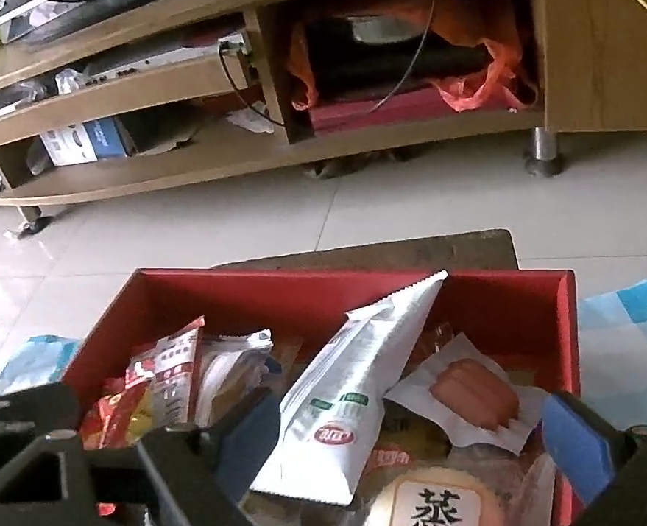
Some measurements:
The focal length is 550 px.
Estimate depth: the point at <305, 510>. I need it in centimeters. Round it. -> It's roughly 24 centimeters from the lens.
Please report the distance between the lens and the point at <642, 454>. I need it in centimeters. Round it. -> It's 8 centimeters away.
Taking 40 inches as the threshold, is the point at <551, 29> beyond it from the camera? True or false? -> false
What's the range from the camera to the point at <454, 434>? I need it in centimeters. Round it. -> About 24 centimeters from the camera.
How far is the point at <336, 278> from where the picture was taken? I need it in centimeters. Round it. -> Approximately 31 centimeters.
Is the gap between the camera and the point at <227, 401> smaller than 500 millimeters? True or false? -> true
